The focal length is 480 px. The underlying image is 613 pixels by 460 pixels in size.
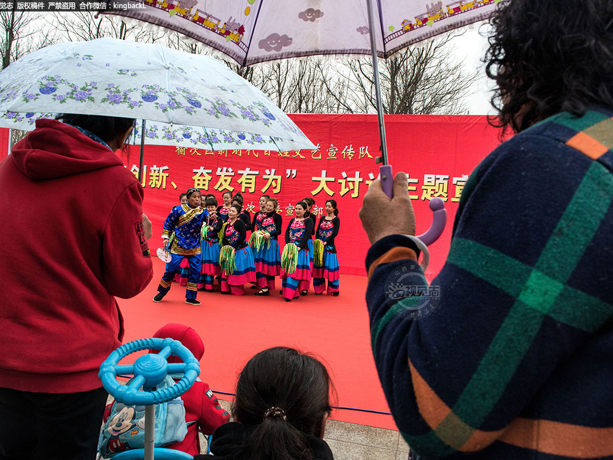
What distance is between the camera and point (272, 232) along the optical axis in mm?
7893

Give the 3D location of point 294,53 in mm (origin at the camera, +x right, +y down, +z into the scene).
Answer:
(-56, -780, 2113)

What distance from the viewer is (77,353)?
4.65 ft

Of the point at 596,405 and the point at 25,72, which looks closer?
the point at 596,405

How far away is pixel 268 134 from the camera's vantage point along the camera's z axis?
203 centimetres

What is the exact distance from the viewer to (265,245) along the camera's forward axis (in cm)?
797

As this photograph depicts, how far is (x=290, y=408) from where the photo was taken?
4.39 ft

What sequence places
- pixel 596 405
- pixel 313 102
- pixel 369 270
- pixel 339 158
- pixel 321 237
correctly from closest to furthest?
pixel 596 405, pixel 369 270, pixel 321 237, pixel 339 158, pixel 313 102

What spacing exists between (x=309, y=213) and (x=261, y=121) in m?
5.99

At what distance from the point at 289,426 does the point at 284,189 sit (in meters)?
9.07

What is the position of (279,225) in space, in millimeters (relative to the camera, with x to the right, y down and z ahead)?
(-446, -72, 7901)

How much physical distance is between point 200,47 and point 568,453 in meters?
2.02

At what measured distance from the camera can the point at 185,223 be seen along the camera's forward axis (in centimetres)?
682

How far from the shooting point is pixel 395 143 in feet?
31.3

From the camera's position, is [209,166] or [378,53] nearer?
[378,53]

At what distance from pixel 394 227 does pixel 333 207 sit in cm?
715

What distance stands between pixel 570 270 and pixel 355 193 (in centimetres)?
928

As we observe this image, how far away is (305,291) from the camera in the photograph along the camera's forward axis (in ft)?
26.2

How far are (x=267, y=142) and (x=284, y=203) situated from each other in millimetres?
7461

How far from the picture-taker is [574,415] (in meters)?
0.61

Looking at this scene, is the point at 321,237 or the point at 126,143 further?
the point at 321,237

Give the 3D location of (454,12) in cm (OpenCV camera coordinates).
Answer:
(57, -83, 185)

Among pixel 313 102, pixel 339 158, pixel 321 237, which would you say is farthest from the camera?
pixel 313 102
